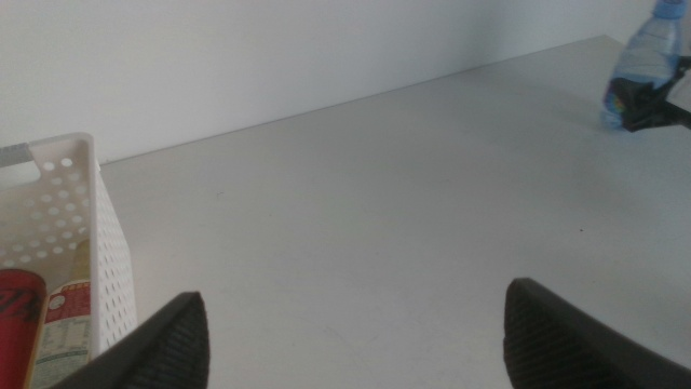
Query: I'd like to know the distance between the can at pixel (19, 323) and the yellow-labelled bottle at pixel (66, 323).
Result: Approximately 2.5in
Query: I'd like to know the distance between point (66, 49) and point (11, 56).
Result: Approximately 2.1in
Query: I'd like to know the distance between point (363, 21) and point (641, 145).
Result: Approximately 14.9in
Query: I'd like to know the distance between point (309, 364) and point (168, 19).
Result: Approximately 15.6in
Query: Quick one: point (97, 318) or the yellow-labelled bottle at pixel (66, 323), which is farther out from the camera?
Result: The yellow-labelled bottle at pixel (66, 323)
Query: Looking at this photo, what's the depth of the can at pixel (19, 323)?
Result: Approximately 15.5in
